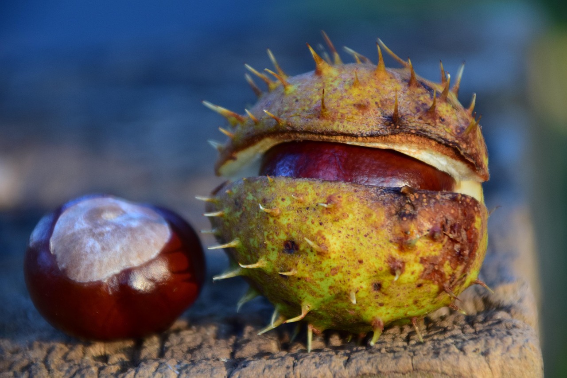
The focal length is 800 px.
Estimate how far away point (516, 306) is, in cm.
15.8
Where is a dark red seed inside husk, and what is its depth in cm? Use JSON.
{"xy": [353, 166], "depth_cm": 14.5}
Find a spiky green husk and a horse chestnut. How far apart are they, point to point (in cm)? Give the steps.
Spiky green husk: pixel (350, 247), depth ≈ 13.6 cm
Horse chestnut: pixel (351, 194), depth ≈ 13.8 cm
Gap in the image plane ≈ 0.9 cm
Depth gap = 13.8 - 13.6 = 0.2 cm
Straight-line distance = √(gap in the image plane² + depth gap²) = √(0.9² + 0.2²) = 0.9 cm
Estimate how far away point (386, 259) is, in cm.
13.5
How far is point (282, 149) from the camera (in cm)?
15.4
